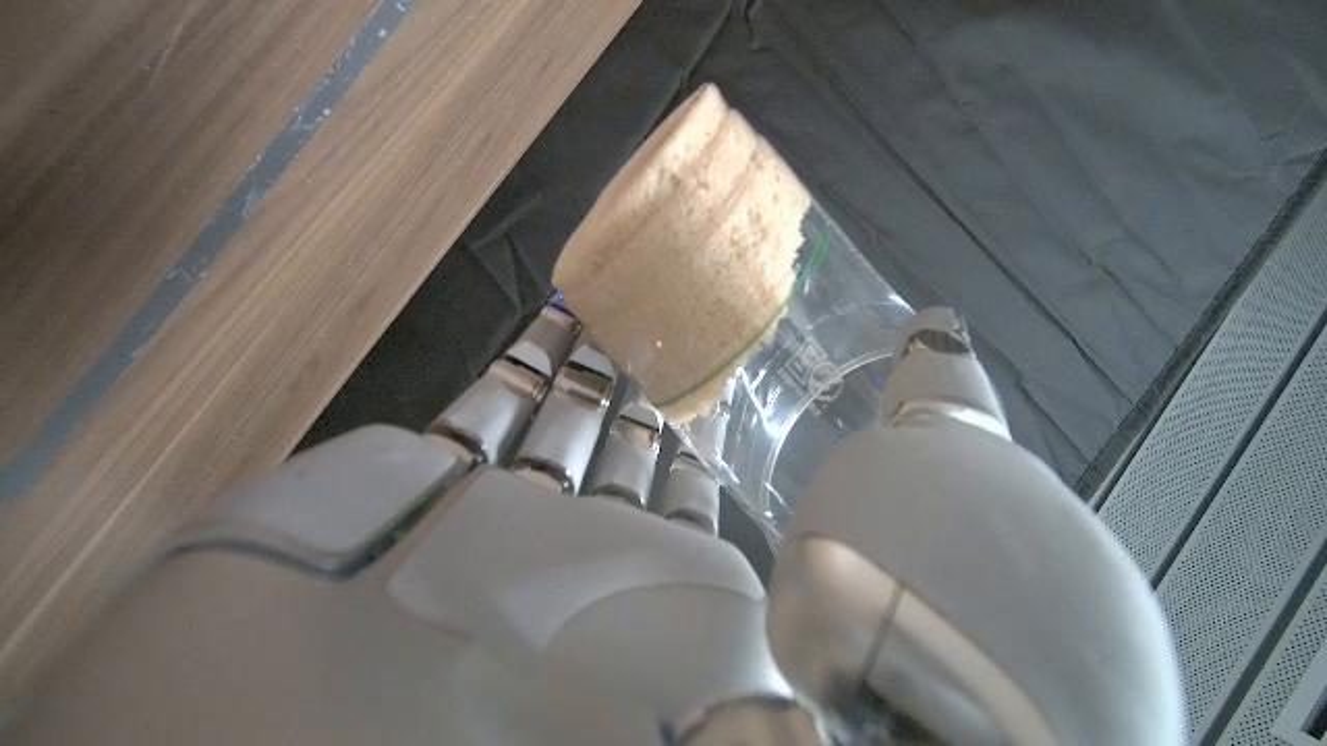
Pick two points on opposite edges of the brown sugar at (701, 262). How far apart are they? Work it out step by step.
Actual size ≈ 4.5 cm
Edge pixels: (615, 176), (770, 331)
Size in the image = √((770 − 615)² + (331 − 176)²) = 219 px
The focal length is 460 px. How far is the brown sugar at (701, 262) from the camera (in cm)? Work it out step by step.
Depth = focal length × actual size ÷ size in the image = 460 × 4.5 ÷ 219 = 9.5 cm
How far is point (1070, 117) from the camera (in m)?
0.613
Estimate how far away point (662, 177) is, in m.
0.093
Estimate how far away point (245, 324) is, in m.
0.281
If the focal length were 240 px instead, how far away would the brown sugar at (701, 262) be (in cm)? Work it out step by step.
Depth = focal length × actual size ÷ size in the image = 240 × 4.5 ÷ 219 = 4.9 cm
